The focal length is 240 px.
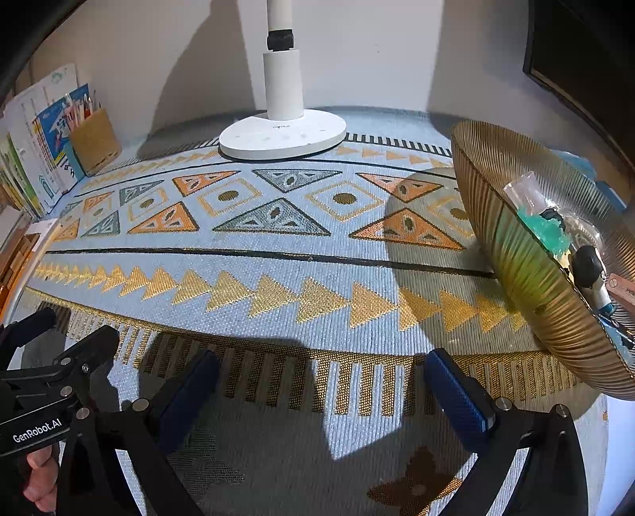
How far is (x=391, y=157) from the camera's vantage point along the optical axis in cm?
22.9

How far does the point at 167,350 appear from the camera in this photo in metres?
0.110

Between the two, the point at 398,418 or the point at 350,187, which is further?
the point at 350,187

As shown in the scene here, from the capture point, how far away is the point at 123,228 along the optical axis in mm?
173

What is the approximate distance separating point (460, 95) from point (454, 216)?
259mm

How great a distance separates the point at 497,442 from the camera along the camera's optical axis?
0.045m

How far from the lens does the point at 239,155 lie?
216 millimetres

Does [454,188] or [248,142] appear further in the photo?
[248,142]

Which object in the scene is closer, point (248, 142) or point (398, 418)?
point (398, 418)

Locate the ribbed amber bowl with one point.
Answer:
(528, 278)

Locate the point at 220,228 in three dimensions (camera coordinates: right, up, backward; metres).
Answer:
(-0.072, 0.038, -0.164)

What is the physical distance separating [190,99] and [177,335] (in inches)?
15.93

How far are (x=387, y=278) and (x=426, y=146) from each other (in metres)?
0.225

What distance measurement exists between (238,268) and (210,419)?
87 mm

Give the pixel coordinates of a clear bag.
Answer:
[524,193]

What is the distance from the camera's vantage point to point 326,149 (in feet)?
0.775

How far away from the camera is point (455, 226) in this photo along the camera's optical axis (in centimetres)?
16.5

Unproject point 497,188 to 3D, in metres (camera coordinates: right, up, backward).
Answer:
(0.167, 0.088, -0.174)

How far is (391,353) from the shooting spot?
0.111 m
